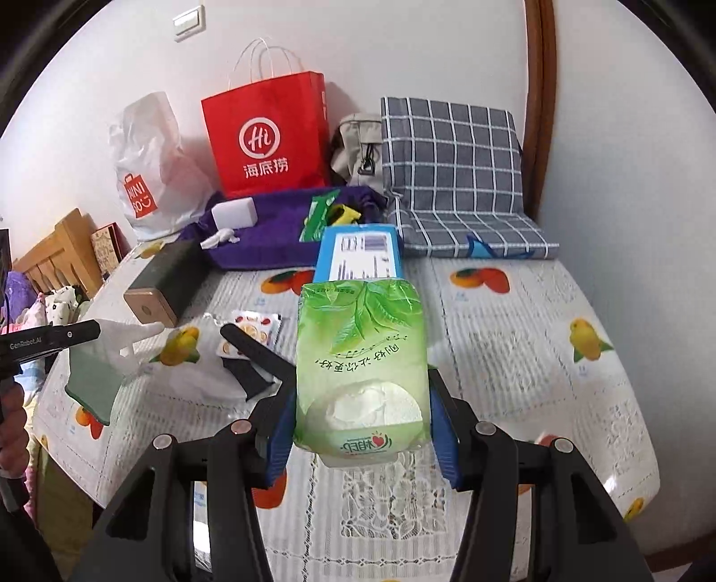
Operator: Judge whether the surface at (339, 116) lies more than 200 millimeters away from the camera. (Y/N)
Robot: Y
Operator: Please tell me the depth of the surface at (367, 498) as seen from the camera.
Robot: approx. 170 millimeters
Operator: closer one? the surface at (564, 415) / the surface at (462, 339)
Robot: the surface at (564, 415)
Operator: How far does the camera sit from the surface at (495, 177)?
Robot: approx. 426 millimeters
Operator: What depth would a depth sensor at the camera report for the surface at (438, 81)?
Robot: approx. 441 millimeters
